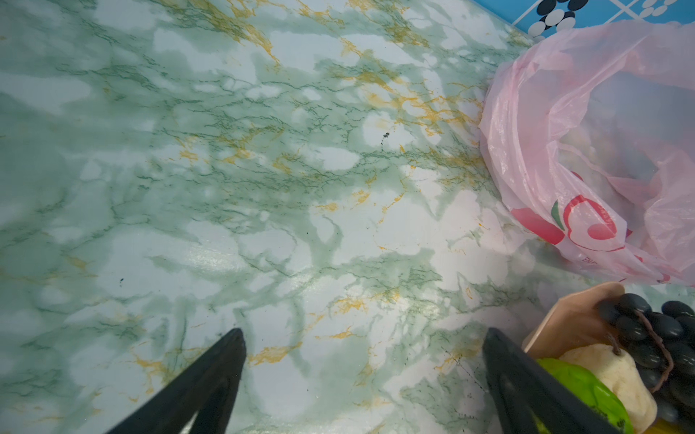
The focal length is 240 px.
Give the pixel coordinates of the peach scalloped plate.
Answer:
(572, 322)

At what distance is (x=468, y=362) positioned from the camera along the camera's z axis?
0.239 m

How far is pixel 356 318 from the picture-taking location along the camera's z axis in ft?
0.699

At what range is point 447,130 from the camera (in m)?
0.293

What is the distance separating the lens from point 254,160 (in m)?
0.213

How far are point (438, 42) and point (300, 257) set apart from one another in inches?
12.12

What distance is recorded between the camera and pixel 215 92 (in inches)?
8.43

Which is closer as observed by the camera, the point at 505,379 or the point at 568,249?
the point at 505,379

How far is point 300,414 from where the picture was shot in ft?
0.608

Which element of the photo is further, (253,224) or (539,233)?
(539,233)

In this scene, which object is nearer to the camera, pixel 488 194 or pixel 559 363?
pixel 559 363

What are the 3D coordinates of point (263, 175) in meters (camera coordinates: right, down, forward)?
(-0.083, -0.024, 0.212)

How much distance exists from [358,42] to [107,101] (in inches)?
9.22

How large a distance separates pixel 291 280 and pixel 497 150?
24.0 centimetres

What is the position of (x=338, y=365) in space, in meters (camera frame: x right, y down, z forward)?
(-0.017, 0.125, 0.201)

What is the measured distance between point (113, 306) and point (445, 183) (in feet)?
0.980

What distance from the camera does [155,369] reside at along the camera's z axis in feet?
0.536

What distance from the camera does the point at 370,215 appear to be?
23.8 centimetres
